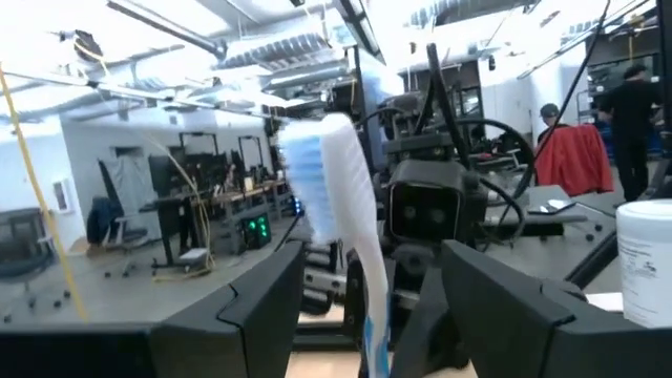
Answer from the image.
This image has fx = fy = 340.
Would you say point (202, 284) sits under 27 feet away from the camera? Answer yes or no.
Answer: yes
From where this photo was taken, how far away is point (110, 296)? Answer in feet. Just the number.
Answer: 12.2
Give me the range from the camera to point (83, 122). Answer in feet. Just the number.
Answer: 17.4
